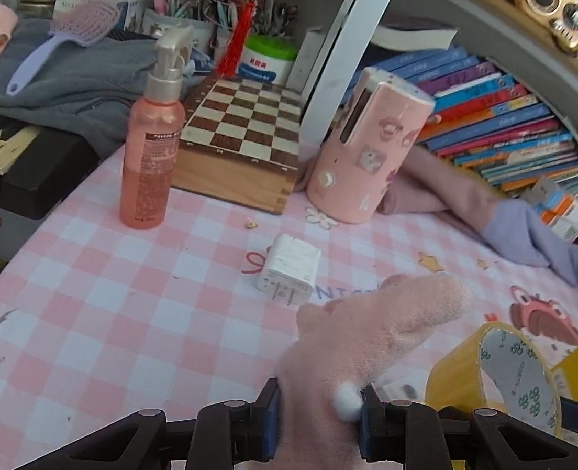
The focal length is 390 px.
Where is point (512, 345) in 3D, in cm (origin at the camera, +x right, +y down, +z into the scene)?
(13.8, 6.5, 20.6)

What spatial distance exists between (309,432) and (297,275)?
198 millimetres

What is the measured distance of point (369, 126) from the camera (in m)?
0.371

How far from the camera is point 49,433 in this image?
175 millimetres

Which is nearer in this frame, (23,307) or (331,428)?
(331,428)

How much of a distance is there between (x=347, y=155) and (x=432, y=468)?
0.359m

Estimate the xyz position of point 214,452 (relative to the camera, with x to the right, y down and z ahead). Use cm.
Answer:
(-1.6, 4.4, 7.1)

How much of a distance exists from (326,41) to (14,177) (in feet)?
1.427

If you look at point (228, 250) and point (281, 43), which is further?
point (281, 43)

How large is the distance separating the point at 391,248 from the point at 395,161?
0.101 m

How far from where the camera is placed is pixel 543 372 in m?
0.195

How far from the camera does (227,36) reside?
2.098ft

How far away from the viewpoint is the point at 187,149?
0.360m

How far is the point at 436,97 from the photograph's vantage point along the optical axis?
1.917 feet

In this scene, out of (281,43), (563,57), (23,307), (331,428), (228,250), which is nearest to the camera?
(331,428)

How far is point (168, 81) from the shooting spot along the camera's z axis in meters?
0.256

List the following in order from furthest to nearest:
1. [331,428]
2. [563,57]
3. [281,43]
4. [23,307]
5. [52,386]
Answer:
1. [281,43]
2. [563,57]
3. [23,307]
4. [52,386]
5. [331,428]

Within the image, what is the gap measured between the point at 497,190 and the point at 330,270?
0.457 meters

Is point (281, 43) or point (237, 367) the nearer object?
point (237, 367)

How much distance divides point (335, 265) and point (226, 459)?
0.316 m

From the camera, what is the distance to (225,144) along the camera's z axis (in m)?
0.384

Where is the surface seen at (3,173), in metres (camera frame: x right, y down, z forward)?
(-0.280, -0.071, 0.307)

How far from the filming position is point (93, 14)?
46.1cm
